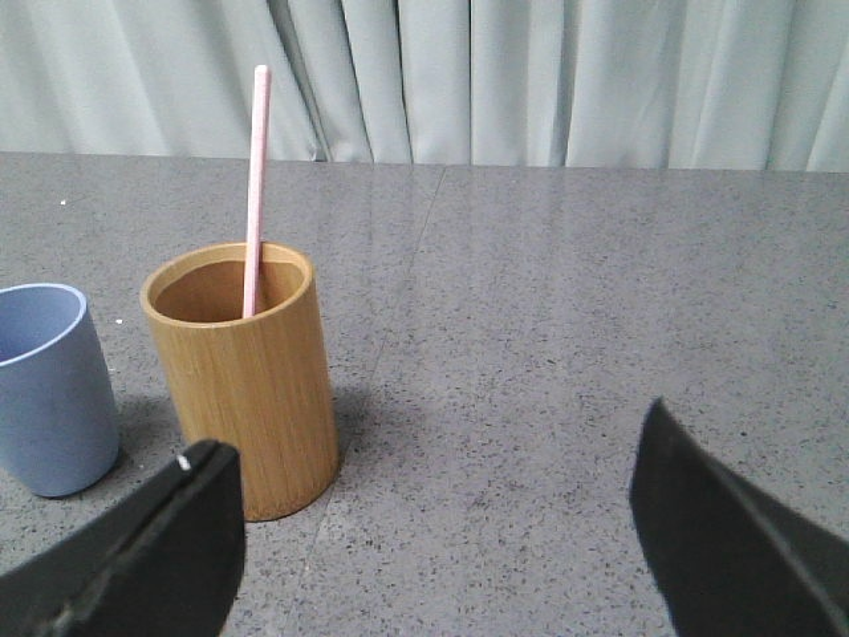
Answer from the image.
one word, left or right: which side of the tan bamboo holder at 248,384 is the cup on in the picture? left
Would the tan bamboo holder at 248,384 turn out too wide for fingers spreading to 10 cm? no
